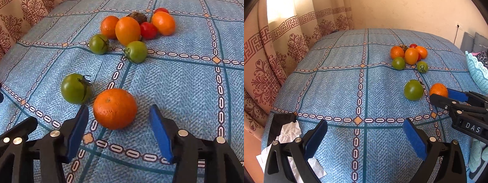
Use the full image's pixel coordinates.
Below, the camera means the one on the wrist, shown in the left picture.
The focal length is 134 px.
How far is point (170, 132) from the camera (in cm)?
7.5
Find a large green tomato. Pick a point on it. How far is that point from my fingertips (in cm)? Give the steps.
Where the fingertips would meet: pixel (119, 111), depth ≈ 12.9 cm
Large green tomato: pixel (75, 88), depth ≈ 13.3 cm
Ahead = object depth - fingertip depth = 13.3 - 12.9 = 0.4 cm
Right of the fingertips ≈ -4.5 cm
Down from the fingertips ≈ -2.1 cm
Straight-line distance = √(ahead² + right² + down²) = √(0.4² + (-4.5)² + (-2.1)²) = 5.0 cm
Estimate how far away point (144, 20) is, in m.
0.211
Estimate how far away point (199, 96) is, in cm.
12.0
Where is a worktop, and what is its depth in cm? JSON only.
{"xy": [185, 83], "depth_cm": 13.4}
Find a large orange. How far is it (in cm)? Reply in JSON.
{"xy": [115, 108], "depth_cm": 10.5}
